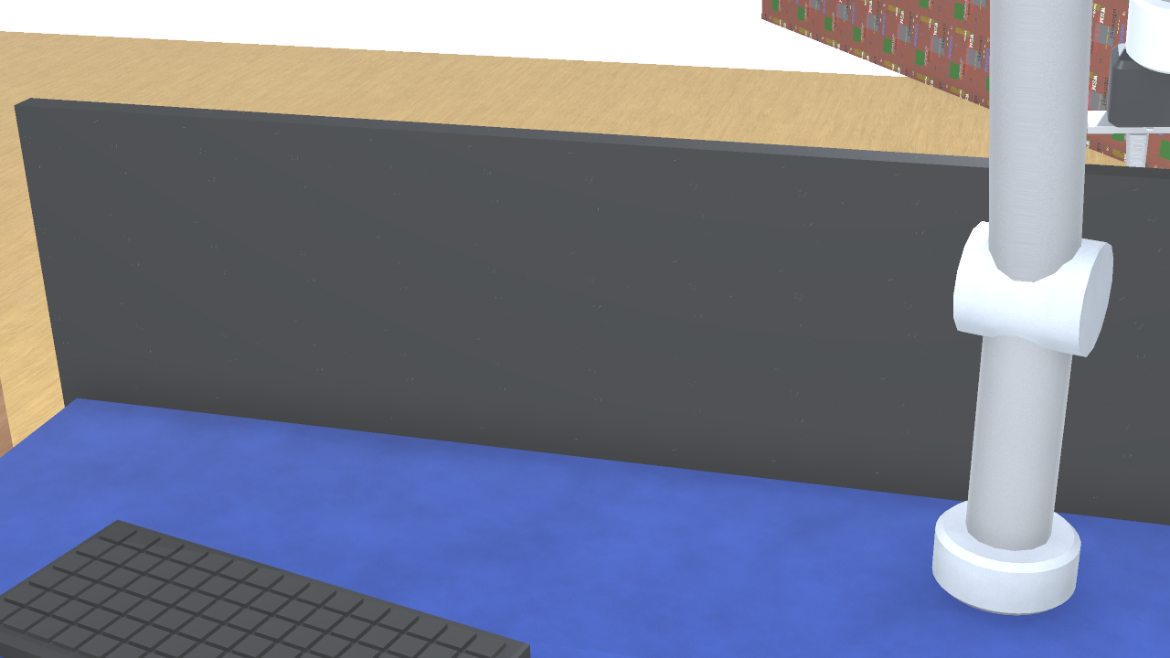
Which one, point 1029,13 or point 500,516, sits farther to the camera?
point 500,516

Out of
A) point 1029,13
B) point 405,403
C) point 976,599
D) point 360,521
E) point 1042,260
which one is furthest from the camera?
point 405,403

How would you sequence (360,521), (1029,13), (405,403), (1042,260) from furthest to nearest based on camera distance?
(405,403)
(360,521)
(1042,260)
(1029,13)

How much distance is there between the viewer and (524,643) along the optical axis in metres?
0.856

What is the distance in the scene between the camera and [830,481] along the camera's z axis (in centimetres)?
103.7

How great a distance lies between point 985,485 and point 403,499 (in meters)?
0.376

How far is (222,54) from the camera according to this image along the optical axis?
534.2cm

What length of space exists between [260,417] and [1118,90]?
64.5 centimetres

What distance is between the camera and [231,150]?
106.0 cm

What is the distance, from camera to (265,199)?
106.8cm

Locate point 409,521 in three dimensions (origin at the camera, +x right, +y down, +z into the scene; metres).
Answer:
(-0.113, 0.124, 1.006)

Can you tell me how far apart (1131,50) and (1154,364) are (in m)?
0.230

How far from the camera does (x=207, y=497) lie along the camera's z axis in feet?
3.407

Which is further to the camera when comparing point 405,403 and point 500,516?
point 405,403

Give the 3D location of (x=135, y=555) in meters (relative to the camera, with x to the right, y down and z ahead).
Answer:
(-0.271, 0.137, 0.944)

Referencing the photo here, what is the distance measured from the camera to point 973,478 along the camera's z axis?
901 millimetres

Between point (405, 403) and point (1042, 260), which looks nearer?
point (1042, 260)

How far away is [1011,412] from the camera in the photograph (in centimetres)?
86.3

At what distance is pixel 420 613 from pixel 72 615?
0.644 ft

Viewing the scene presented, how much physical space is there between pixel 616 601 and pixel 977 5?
3.937 m

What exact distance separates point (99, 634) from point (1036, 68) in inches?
22.83

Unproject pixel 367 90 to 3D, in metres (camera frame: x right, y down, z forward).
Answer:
(-0.677, -0.746, 4.878)

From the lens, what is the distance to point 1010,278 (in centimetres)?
83.2
